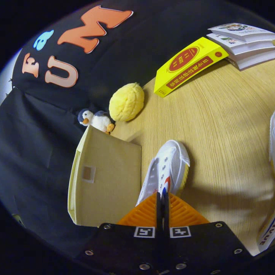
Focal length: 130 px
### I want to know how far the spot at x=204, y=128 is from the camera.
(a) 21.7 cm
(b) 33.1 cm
a

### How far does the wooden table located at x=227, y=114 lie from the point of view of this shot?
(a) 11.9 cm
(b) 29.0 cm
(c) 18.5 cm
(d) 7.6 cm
c

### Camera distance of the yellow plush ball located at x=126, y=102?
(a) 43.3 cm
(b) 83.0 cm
a

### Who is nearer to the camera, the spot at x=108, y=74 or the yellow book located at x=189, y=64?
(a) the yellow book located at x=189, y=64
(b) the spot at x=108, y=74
a

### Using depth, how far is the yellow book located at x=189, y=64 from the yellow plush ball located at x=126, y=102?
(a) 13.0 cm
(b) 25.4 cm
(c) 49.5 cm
b

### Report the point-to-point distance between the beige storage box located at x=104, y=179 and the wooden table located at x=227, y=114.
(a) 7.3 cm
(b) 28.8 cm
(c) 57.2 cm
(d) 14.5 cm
b

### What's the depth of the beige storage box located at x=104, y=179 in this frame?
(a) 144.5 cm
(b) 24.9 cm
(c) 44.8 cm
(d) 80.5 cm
b

